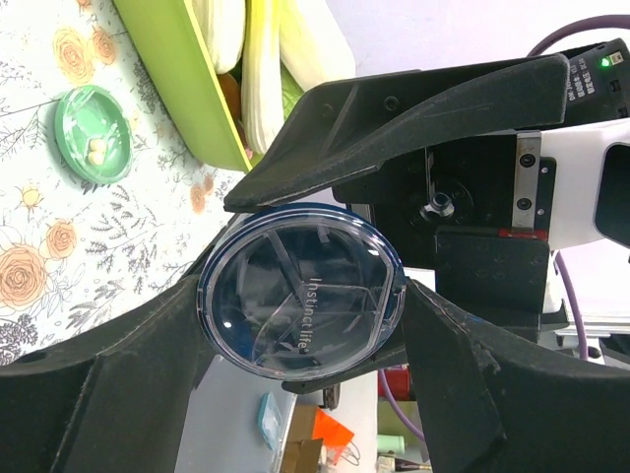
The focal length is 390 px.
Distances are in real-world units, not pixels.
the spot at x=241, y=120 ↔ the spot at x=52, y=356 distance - 40.3 cm
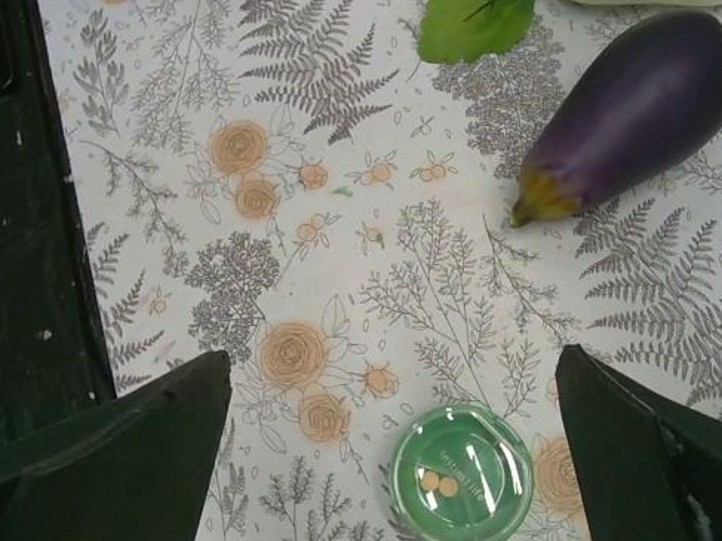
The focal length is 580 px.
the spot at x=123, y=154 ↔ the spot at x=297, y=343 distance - 18.2 cm
